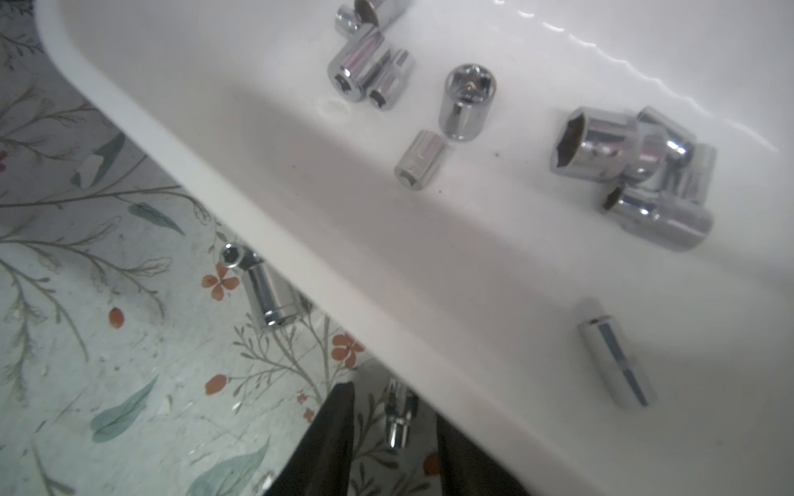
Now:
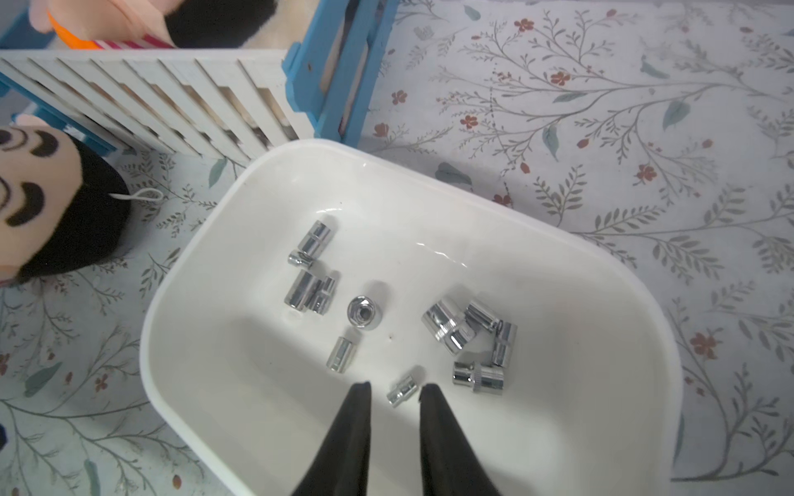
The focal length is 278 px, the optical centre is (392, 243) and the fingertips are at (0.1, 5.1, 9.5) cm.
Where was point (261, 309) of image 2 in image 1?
[283, 90]
